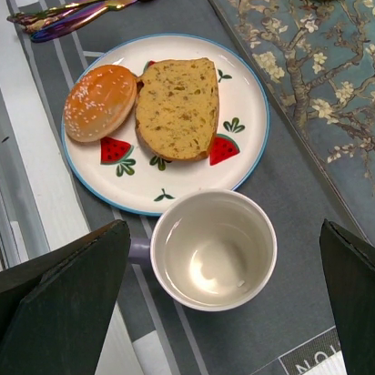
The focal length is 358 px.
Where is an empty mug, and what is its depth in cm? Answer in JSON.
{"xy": [212, 249], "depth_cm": 32.6}
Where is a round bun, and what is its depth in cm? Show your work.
Location: (101, 103)
Opposite edges: (78, 141), (121, 66)
Size in pixels = √((121 - 78)² + (141 - 66)²) = 86 px
True size ≈ 8.4 cm
Depth = focal length · true size / size in pixels = 358 · 8.4 / 86 = 35.0 cm
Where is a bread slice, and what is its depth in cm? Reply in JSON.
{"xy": [178, 108], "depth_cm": 34.6}
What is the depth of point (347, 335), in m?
0.12
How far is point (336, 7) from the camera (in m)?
0.43
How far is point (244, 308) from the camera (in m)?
0.31
